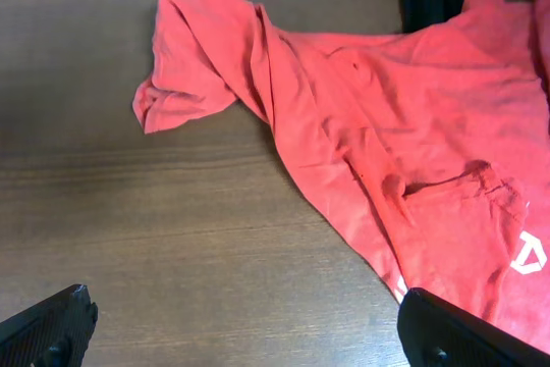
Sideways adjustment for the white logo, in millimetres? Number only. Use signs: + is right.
275
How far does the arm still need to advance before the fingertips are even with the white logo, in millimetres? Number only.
191
